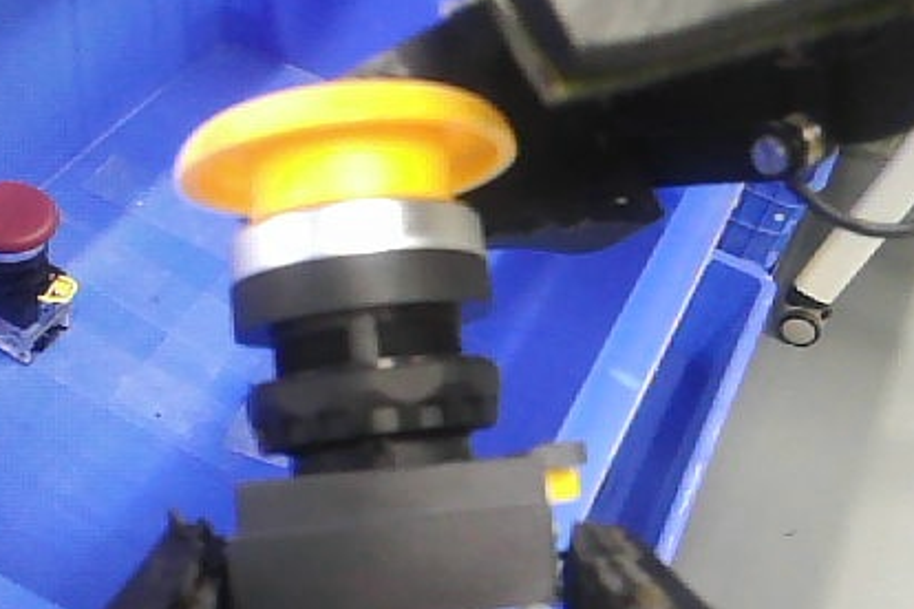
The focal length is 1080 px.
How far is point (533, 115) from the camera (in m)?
0.180
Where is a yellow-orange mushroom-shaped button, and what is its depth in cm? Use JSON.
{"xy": [354, 137], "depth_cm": 10.8}
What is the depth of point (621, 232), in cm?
20.3
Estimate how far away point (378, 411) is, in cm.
10.7
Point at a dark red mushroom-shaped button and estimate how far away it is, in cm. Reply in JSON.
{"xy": [5, 215], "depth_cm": 43.6}
